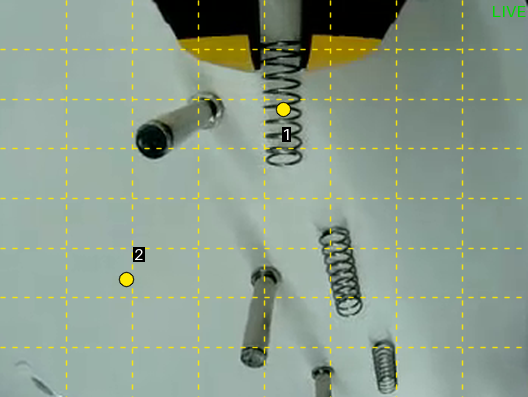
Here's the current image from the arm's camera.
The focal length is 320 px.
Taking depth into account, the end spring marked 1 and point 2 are 14.5 centimeters apart.
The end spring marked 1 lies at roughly 13.8 centimeters from the camera.
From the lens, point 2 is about 19.1 centimeters away.
